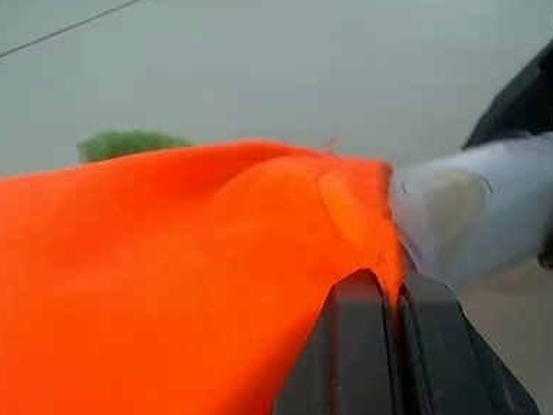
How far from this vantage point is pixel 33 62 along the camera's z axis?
35.4 centimetres

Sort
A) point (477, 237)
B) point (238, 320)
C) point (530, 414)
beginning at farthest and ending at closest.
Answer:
point (477, 237), point (238, 320), point (530, 414)

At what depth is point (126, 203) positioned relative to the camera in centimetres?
14.9

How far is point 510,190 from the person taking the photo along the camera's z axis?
15.1 centimetres

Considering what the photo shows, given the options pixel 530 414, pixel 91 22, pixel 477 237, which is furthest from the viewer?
pixel 91 22

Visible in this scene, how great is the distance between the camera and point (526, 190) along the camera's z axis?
0.499 ft

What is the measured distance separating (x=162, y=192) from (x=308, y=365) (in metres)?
0.090

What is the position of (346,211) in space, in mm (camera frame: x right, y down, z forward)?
(15, 1, 120)

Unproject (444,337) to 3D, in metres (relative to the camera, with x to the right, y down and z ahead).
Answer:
(0.021, 0.017, 0.070)

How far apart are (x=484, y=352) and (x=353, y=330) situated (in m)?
0.017

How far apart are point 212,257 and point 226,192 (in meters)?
0.023

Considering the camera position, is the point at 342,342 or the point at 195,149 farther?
the point at 195,149

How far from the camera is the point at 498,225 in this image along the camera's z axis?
148mm

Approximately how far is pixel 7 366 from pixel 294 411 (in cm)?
7.0

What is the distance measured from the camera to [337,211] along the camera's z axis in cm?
12.5

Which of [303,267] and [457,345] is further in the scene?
[303,267]

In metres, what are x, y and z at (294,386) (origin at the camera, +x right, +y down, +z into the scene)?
(0.002, 0.022, 0.068)

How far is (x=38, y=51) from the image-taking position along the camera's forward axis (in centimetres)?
36.8

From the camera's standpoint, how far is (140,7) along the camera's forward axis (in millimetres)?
434

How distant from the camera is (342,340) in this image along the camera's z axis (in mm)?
71

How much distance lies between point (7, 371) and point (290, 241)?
6.1cm

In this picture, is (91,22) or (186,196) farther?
(91,22)

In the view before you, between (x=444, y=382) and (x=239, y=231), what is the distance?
8.0cm
